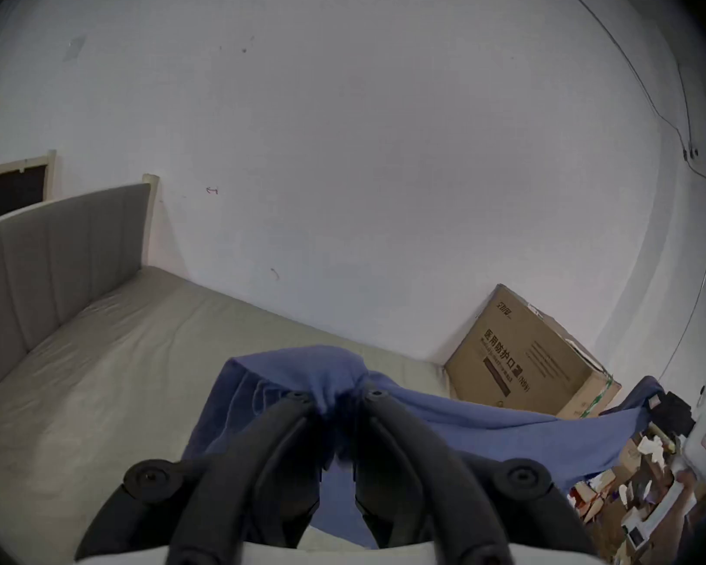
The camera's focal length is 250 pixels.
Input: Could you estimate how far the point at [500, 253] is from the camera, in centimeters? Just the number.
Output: 95.6
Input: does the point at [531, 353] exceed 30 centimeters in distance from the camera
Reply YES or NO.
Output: YES.
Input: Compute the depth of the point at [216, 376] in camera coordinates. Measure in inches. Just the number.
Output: 22.8
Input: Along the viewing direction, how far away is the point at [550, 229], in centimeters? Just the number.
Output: 92.2
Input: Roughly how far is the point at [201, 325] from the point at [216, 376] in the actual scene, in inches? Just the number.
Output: 8.8
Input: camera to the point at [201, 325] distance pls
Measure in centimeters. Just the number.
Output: 71.6
